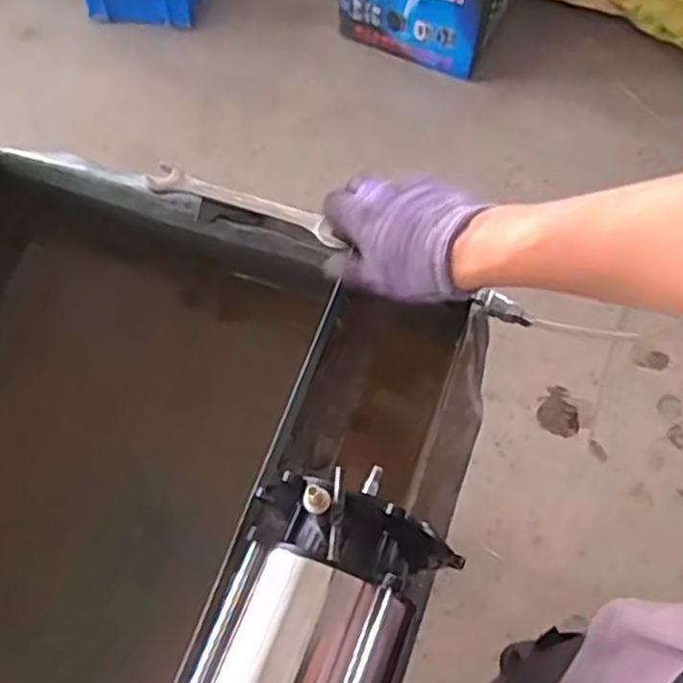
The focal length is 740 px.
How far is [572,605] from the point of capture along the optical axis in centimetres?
133.4

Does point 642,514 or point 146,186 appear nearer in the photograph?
point 146,186

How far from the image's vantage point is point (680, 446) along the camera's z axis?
1528mm

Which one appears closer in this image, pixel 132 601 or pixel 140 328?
pixel 132 601

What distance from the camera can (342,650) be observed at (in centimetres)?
45.5

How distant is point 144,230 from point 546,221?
486mm

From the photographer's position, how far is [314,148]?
1926mm

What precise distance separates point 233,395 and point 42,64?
1461mm

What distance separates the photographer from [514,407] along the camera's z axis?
62.03 inches

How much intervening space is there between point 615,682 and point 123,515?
55.5 centimetres

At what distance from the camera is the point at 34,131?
4.855 ft

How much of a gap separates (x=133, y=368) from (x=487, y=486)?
84.0cm

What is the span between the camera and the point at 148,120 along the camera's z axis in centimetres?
186.6

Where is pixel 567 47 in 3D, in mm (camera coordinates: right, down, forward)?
(609, -786, 2062)

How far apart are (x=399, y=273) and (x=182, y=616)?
47.9cm

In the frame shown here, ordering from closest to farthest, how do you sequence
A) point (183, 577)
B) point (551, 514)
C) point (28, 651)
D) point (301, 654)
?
point (301, 654) → point (28, 651) → point (183, 577) → point (551, 514)

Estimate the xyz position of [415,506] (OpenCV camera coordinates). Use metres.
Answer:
(0.062, 0.139, 0.611)

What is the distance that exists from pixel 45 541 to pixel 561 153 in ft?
5.564

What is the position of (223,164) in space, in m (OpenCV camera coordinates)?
(-0.288, -0.427, 1.836)

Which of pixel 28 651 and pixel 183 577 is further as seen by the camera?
pixel 183 577

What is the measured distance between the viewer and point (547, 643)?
719 millimetres

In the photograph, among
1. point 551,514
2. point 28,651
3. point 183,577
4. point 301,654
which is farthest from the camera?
point 551,514

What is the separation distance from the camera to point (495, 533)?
140.7cm
